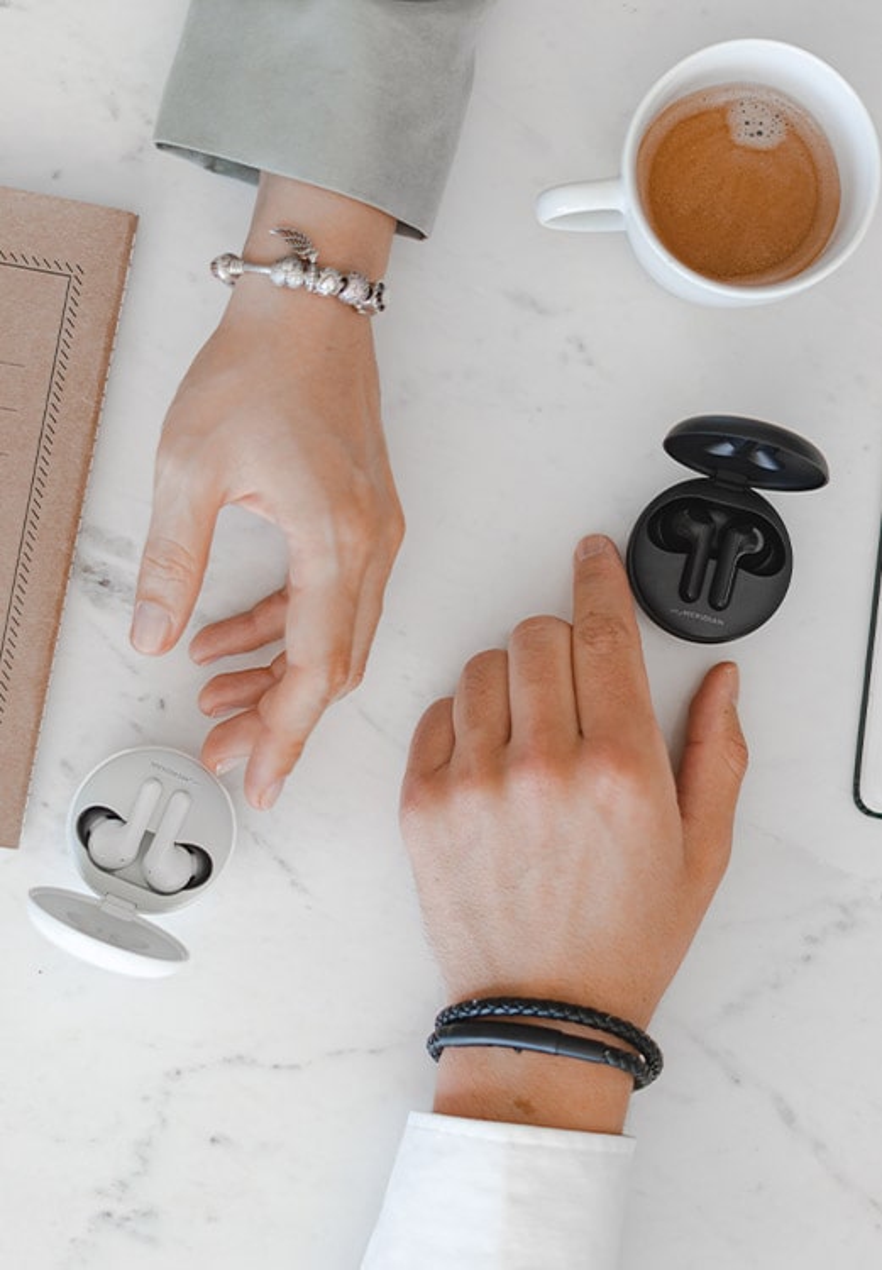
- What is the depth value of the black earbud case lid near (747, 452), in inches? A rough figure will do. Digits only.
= 27
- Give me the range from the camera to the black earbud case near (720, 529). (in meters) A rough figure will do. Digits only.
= 0.70
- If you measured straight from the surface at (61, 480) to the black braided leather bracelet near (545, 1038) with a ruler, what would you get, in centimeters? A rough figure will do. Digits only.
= 24
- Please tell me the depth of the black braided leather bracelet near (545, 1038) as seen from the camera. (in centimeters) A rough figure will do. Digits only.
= 64
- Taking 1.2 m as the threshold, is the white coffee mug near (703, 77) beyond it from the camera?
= No.
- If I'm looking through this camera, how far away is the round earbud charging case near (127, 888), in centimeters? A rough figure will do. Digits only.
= 67
